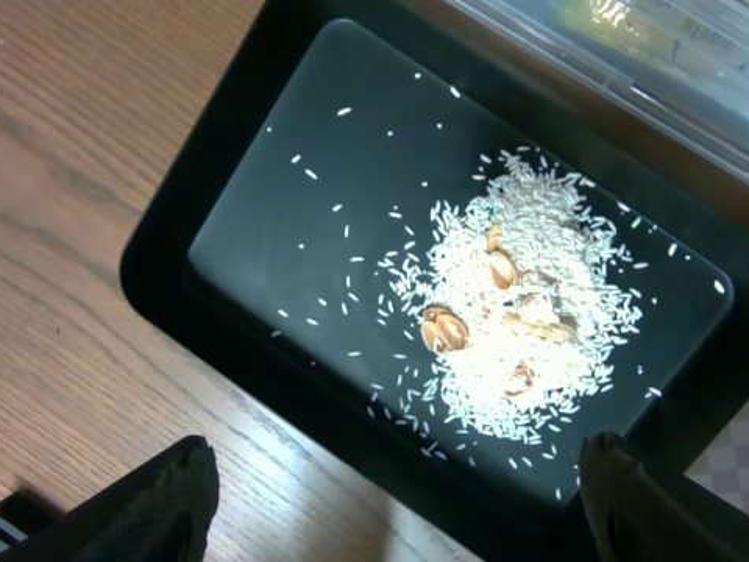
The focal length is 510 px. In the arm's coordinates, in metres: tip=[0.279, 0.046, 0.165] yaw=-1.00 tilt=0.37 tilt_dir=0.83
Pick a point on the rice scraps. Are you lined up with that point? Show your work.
Rice scraps: pixel (517, 313)
Going straight down, the gripper lands at: (426, 315)
Gap right in the image: about 0.046 m
Gap up in the image: about 0.004 m
Image right, in the arm's axes = (cos(yaw), sin(yaw)) = (cos(-1.00), sin(-1.00)) = (0.540, -0.841)
Image up, in the arm's axes = (-sin(yaw), cos(yaw)) = (0.841, 0.540)
Move = gap right * image right + gap up * image up = 0.046 * (0.540, -0.841) + 0.004 * (0.841, 0.540) = (0.028, -0.037) m
Goal = tip + move = (0.279, 0.046) + (0.028, -0.037) = (0.307, 0.009) m
Distance to move = sqrt(0.028^2 + (-0.037)^2) = 0.046 m
Lined up (within 0.02 m)? 0.046 >= 0.02, so no
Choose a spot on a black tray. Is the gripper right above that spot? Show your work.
Black tray: pixel (203, 267)
Going straight down, the gripper lands at: (426, 315)
Gap right in the image: about -0.124 m
Gap up in the image: about 0.023 m
Image right, in the arm's axes = (cos(yaw), sin(yaw)) = (cos(-1.00), sin(-1.00)) = (0.540, -0.841)
Image up, in the arm's axes = (-sin(yaw), cos(yaw)) = (0.841, 0.540)
Move = gap right * image right + gap up * image up = -0.124 * (0.540, -0.841) + 0.023 * (0.841, 0.540) = (-0.048, 0.117) m
Goal = tip + move = (0.279, 0.046) + (-0.048, 0.117) = (0.231, 0.163) m
Distance to move = sqrt((-0.048)^2 + 0.117^2) = 0.126 m
Lined up (within 0.02 m)? 0.126 >= 0.02, so no
